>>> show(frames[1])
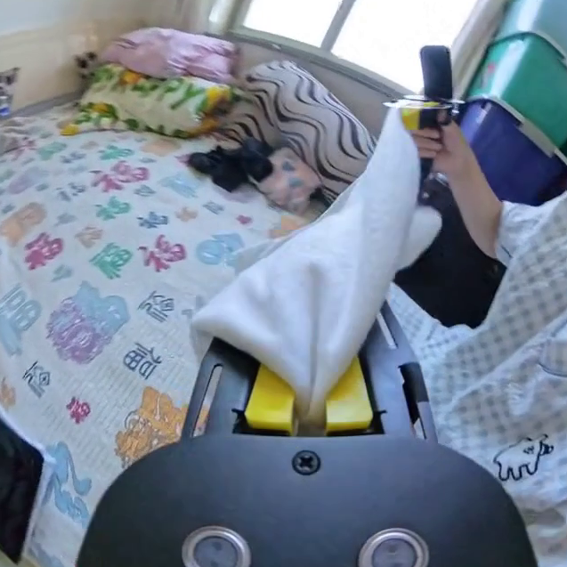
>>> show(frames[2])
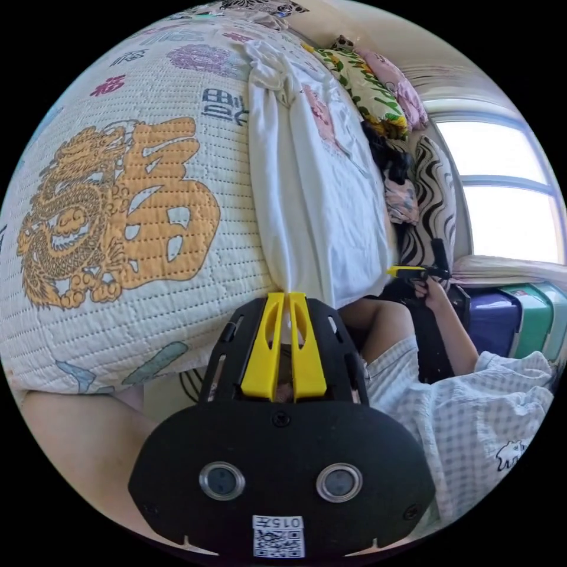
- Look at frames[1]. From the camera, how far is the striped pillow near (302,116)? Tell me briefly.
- 97.0 centimetres or so.
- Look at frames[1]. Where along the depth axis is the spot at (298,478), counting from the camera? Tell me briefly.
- Depth: 4.5 centimetres.
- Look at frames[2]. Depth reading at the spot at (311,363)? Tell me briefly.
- I'd estimate 7.0 centimetres.
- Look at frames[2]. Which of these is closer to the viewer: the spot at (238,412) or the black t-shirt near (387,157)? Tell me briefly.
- The spot at (238,412) is closer.
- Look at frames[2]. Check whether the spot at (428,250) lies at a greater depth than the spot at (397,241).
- no
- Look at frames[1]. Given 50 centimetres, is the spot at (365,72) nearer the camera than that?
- no
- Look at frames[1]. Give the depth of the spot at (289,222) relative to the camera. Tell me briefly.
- It's about 94.3 centimetres away.
